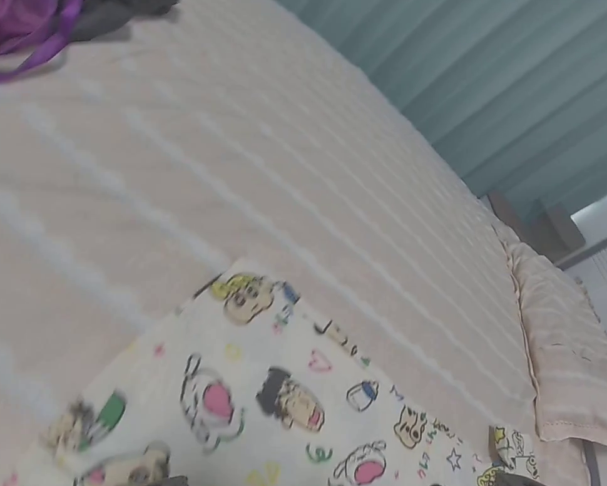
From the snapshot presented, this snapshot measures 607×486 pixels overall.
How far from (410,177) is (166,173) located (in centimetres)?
56.5

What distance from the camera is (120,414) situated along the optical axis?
0.154 meters

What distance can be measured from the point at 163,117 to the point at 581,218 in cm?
172.1

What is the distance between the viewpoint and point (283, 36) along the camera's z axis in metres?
0.798

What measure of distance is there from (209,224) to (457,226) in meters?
0.654

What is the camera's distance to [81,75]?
0.302 m

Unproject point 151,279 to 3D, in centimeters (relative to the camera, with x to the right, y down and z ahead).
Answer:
(-10.8, 2.2, 22.1)

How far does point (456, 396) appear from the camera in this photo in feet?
1.137

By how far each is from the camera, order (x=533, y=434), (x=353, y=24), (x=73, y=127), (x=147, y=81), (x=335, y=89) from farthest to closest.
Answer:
(x=353, y=24)
(x=335, y=89)
(x=533, y=434)
(x=147, y=81)
(x=73, y=127)

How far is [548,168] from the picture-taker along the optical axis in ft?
4.243

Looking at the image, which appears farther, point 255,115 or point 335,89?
point 335,89

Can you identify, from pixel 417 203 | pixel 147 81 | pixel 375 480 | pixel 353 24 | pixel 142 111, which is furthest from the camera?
pixel 353 24

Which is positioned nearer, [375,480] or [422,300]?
[375,480]

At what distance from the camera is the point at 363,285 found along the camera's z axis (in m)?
0.366

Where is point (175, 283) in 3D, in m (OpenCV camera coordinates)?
(-0.094, 0.027, 0.231)

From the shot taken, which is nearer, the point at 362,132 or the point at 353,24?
the point at 362,132

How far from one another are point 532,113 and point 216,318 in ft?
5.036

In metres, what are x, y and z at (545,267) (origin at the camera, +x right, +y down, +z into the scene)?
(0.753, 0.040, 0.856)

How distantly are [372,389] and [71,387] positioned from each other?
237 mm

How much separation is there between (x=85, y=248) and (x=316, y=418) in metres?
0.209

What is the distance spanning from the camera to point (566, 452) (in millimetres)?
474

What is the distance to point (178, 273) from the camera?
238 mm

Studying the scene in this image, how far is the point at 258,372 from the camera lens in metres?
0.221
